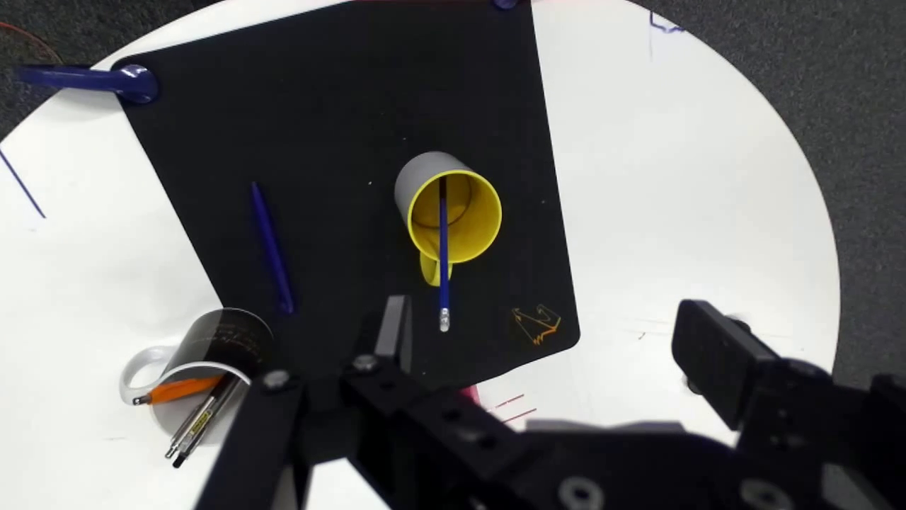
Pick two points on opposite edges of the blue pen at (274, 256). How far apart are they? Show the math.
Real span ~ 13.7 cm
Edge pixels: (254, 182), (289, 313)
Span in pixels = sqrt((289 - 254)**2 + (313 - 182)**2) = 136 px
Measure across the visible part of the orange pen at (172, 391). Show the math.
Real span ~ 8.0 cm
Edge pixels: (132, 400), (218, 381)
Span in pixels = sqrt((218 - 132)**2 + (400 - 381)**2) = 88 px
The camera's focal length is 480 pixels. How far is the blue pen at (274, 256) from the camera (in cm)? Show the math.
Distance = focal length * real span / span in pixels = 480 * 13.7 / 136 = 48.4 cm
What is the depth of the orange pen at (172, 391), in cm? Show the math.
Distance = focal length * real span / span in pixels = 480 * 8.0 / 88 = 43.6 cm
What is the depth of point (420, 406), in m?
0.094
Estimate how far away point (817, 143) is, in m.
1.493
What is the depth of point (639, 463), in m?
0.078
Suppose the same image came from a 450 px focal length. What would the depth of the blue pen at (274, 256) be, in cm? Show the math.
Distance = focal length * real span / span in pixels = 450 * 13.7 / 136 = 45.3 cm
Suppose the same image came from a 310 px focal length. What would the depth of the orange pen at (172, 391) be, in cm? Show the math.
Distance = focal length * real span / span in pixels = 310 * 8.0 / 88 = 28.2 cm
